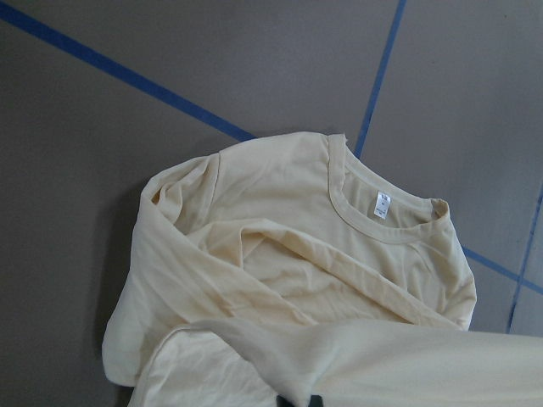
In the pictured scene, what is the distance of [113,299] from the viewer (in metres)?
0.292

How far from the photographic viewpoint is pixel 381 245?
434 mm

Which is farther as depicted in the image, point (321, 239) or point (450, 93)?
point (450, 93)

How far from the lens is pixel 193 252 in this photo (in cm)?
27.8

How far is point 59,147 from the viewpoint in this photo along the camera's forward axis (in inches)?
10.52

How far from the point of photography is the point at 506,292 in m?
0.593

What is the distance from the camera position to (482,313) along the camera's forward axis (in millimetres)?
561

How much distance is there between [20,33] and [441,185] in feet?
1.481

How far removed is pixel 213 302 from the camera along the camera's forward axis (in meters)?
0.295

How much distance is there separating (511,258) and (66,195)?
1.976 feet

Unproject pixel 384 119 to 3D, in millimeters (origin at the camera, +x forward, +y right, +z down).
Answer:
(430, 123, -95)

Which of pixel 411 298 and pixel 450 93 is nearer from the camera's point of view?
pixel 411 298

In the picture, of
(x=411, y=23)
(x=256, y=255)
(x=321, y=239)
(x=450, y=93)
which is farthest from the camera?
(x=450, y=93)

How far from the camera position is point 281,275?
35.3cm

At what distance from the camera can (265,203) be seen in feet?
1.156

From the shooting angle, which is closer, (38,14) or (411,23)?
(38,14)

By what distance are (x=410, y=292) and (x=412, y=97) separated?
0.226 meters

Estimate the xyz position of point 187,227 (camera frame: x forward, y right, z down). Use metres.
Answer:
(0.305, -0.065, 0.017)

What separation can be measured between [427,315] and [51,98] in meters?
0.429

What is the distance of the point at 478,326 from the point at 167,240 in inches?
19.19

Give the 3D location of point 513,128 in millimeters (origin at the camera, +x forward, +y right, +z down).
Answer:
(572, 351, -113)

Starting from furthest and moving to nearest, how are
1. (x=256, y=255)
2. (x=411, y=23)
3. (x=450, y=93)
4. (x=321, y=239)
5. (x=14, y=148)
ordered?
(x=450, y=93)
(x=411, y=23)
(x=321, y=239)
(x=256, y=255)
(x=14, y=148)

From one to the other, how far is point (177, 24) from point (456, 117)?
0.362 meters
